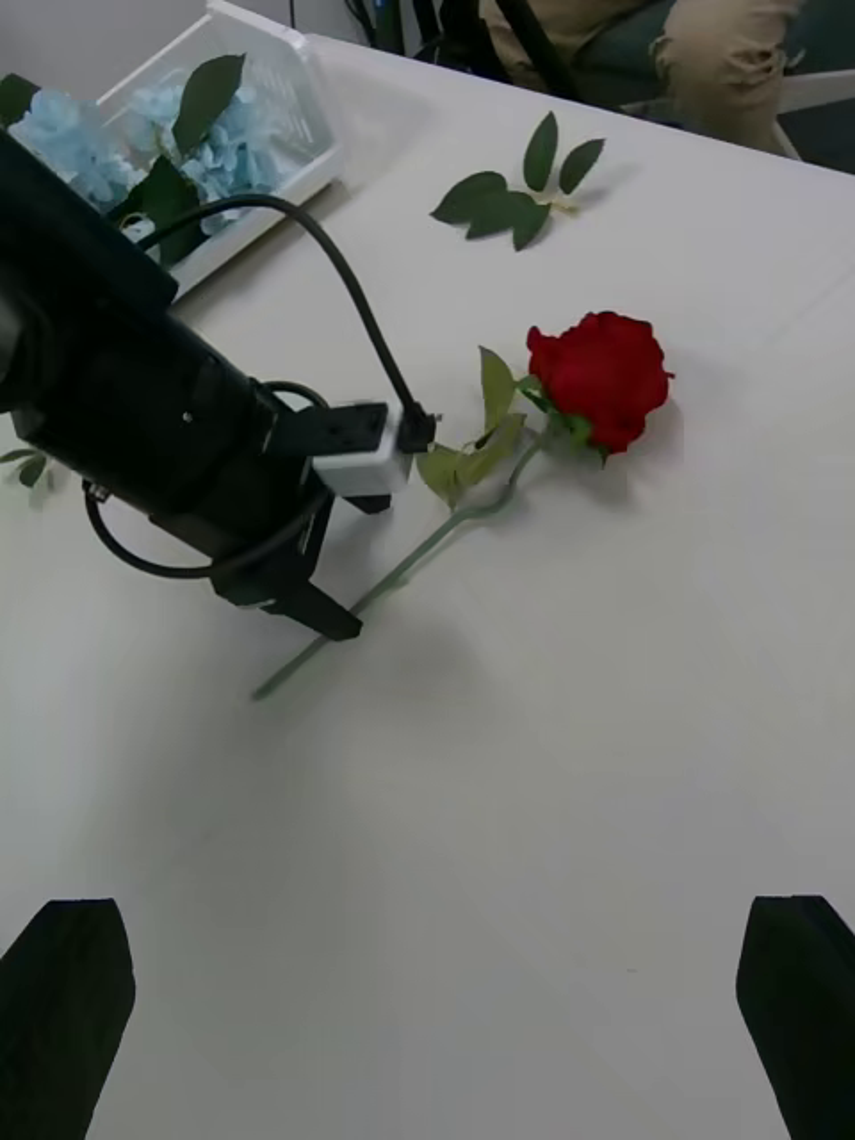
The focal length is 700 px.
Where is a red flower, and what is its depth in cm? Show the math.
Pixel: (602, 378)
Edges: (554, 424), (631, 319)
Span in pixels = sqrt((631 - 554)**2 + (424 - 319)**2) = 130 px
Actual span ~ 6.9 cm
Depth = focal length * actual span / span in pixels = 700 * 6.9 / 130 = 37.2 cm
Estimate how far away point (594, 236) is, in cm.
51.4
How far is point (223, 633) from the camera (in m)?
0.46
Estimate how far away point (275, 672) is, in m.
0.43
